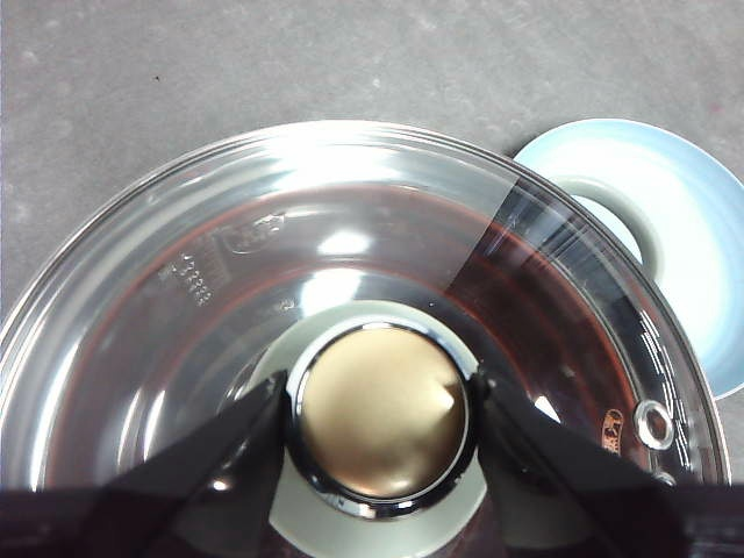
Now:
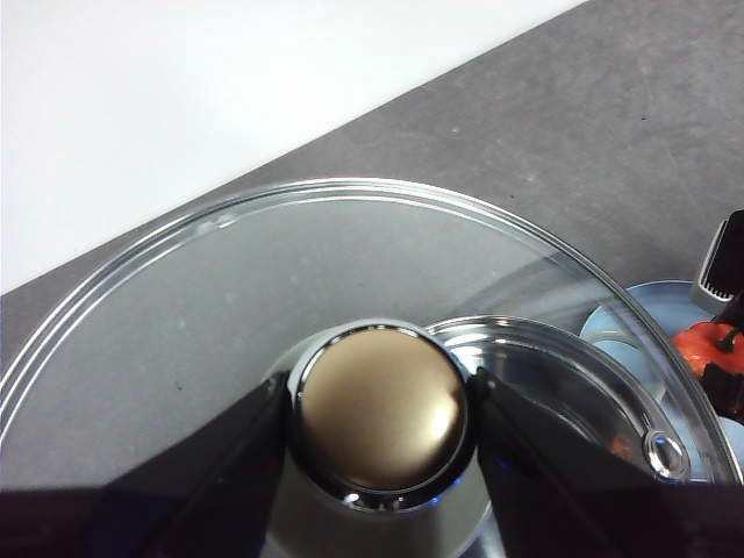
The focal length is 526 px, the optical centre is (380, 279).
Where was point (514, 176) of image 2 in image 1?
out of view
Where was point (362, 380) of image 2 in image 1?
moved
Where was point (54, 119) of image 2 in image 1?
out of view
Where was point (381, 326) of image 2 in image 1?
moved
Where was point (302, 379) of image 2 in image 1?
moved
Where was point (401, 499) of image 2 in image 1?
moved
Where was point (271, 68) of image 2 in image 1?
out of view
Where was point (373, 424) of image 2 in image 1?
moved
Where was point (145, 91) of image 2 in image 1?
out of view
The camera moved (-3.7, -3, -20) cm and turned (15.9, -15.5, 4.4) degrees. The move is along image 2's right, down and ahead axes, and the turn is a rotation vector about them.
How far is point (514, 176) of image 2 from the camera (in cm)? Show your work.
In image 1: out of view, so can't triangulate
Depth by eye: about 69.4 cm
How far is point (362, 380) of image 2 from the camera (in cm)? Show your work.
In image 1: it moved, so can't triangulate
Depth by eye: about 11.5 cm
